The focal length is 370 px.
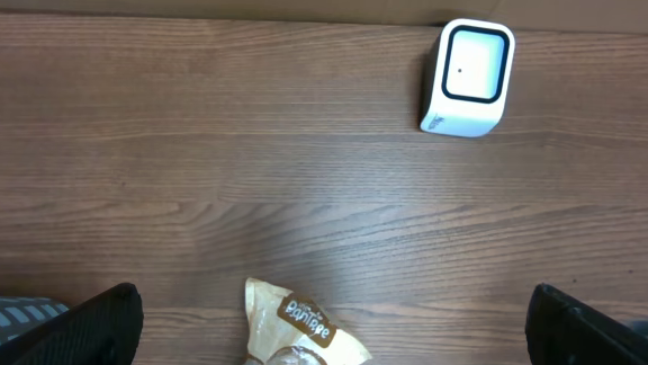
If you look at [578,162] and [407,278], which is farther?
[578,162]

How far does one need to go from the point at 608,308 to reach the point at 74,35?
2.566 ft

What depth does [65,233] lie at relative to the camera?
17.47 inches

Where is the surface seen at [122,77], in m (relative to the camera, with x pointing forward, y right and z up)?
(0.482, -0.267, 0.139)

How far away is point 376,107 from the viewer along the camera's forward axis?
488 mm

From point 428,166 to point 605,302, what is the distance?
0.922 ft

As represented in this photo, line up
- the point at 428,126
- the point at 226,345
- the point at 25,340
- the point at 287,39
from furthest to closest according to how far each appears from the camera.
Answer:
the point at 287,39 > the point at 428,126 > the point at 226,345 > the point at 25,340

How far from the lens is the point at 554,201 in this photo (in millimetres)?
474

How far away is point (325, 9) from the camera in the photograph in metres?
0.485

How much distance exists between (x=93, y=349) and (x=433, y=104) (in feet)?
1.354

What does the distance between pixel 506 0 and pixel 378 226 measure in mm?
335

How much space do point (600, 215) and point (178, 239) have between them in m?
0.544

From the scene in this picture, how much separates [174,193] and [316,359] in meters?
0.259

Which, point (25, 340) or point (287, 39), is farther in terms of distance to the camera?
point (287, 39)

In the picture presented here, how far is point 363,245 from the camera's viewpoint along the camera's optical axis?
1.493ft

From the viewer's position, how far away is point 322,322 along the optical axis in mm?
393

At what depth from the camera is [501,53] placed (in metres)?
0.419

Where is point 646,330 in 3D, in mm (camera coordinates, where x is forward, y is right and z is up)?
(449, 404, -185)

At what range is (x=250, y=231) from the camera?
1.485 ft

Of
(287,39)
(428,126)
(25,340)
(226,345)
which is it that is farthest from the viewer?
(287,39)

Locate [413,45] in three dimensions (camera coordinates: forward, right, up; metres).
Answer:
(0.506, 0.126, 0.192)

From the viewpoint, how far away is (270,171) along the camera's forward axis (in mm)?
467

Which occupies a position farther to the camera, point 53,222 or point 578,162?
point 578,162
